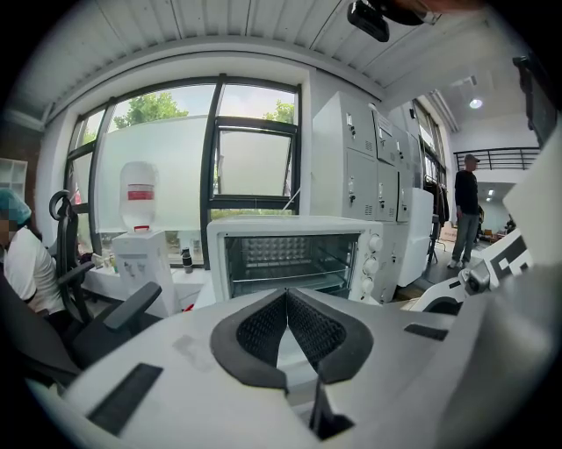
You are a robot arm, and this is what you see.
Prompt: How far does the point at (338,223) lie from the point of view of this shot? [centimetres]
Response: 28.3cm

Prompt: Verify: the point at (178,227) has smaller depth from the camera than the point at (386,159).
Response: no

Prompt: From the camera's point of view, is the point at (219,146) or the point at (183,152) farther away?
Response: the point at (219,146)

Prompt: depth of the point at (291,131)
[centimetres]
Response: 125.4cm

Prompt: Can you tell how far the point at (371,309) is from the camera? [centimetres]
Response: 5.6cm

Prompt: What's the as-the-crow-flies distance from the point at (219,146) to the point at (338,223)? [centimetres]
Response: 143.5cm

